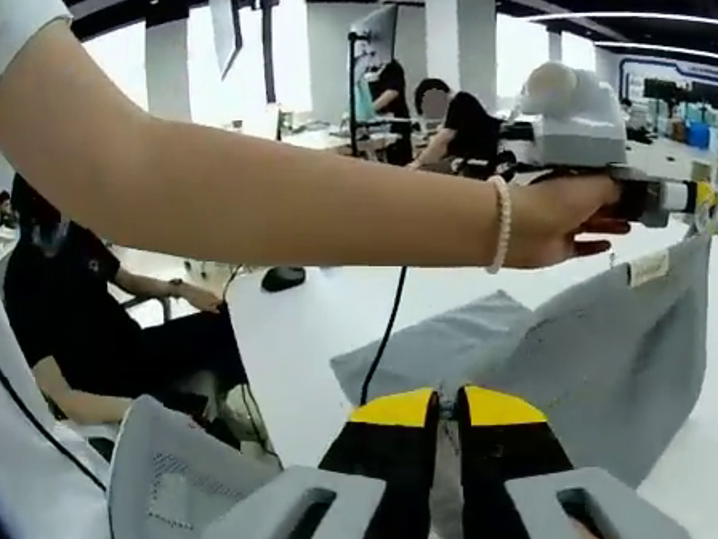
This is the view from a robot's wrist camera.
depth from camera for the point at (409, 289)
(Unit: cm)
roughly 64.4 cm
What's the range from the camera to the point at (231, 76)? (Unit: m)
roughly 3.959 m
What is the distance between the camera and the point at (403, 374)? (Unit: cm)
roughly 46.2 cm
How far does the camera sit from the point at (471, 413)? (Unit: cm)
roughly 8.7 cm
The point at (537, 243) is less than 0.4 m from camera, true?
yep
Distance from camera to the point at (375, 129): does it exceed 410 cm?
nope
